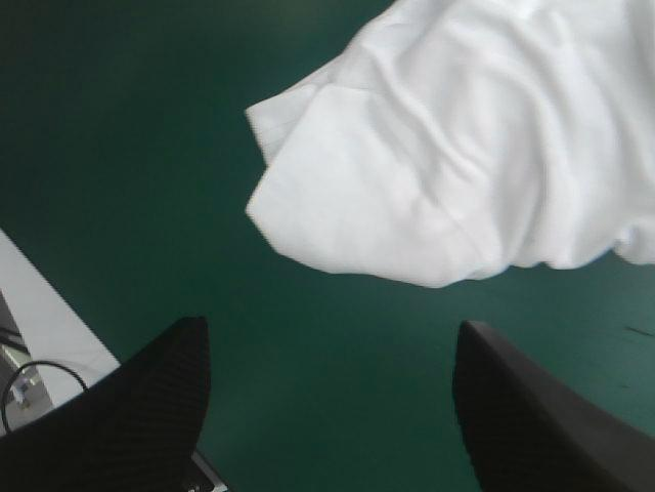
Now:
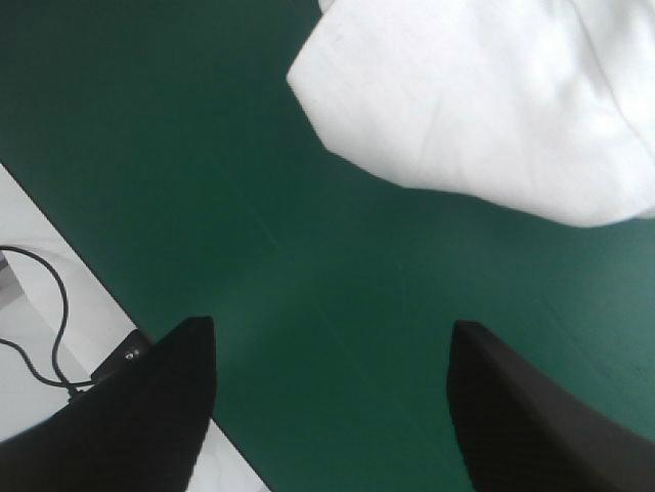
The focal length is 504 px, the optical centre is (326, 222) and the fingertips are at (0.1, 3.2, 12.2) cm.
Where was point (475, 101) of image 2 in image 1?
[363, 216]
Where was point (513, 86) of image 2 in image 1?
[383, 205]
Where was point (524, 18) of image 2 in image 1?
[385, 166]
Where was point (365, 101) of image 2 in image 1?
[296, 221]
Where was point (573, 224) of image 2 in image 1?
[429, 287]
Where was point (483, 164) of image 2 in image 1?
[372, 253]
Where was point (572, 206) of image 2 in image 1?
[426, 274]
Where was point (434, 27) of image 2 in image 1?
[332, 175]
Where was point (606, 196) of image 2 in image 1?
[445, 266]
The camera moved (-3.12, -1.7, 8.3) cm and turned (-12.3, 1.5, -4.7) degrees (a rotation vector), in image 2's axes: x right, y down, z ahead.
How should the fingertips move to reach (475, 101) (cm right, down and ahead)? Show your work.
In image 1: (363, 216)
Lens distortion: small
Corrected for the turn = (363, 216) rotated by (12.3, -1.5, 4.7) degrees = (355, 109)
Disparity in x = 355 - 475 = -120 px
Pixels from centre = 355 - 326 = 29 px
Depth = (focal length * move right - pixels from centre * move ahead) / disparity = (504 * (-3.12) - 29 * 8.3) / (-120) = (-1572.48 - 240.7) / (-120) = -1813.18 / (-120) = 15.1 cm
Right of the camera = (x - centre x) * depth / focal length = (475 - 326) * 15.1 / 504 = 4.5 cm
Down from the camera = (y - centre y) * depth / focal length = (101 - 222) * 15.1 / 504 = -3.6 cm
From the fingertips = (right, down, depth) - fingertips = (4.5, -3.6, 15.1) - (0.1, 3.2, 12.2) = (4.4, -6.8, 2.9) cm
If I closed now, would that point be between the fingertips? no
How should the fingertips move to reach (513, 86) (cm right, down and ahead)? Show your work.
In image 1: (383, 205)
Lens distortion: small
Corrected for the turn = (383, 205) rotated by (12.3, -1.5, 4.7) degrees = (377, 99)
Disparity in x = 377 - 513 = -136 px
Pixels from centre = 377 - 326 = 51 px
Depth = (focal length * move right - pixels from centre * move ahead) / disparity = (504 * (-3.12) - 51 * 8.3) / (-136) = (-1572.48 - 423.3) / (-136) = -1995.78 / (-136) = 14.7 cm
Right of the camera = (x - centre x) * depth / focal length = (513 - 326) * 14.7 / 504 = 5.5 cm
Down from the camera = (y - centre y) * depth / focal length = (86 - 222) * 14.7 / 504 = -4.0 cm
From the fingertips = (right, down, depth) - fingertips = (5.5, -4.0, 14.7) - (0.1, 3.2, 12.2) = (5.4, -7.2, 2.5) cm
If I closed now, would that point be between the fingertips? no
